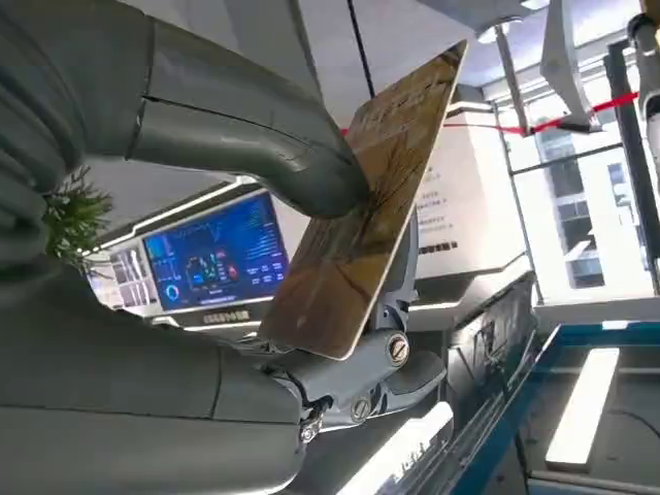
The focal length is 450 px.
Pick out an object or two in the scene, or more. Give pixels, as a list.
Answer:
- card (367, 206)

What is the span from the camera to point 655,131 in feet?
4.294

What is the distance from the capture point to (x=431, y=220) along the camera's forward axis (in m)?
4.428

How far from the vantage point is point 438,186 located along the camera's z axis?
171.79 inches

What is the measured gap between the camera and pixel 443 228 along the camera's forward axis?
4.371 meters

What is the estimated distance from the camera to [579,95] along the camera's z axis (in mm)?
2594

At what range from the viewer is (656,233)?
3701 millimetres

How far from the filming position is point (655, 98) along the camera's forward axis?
129.1cm
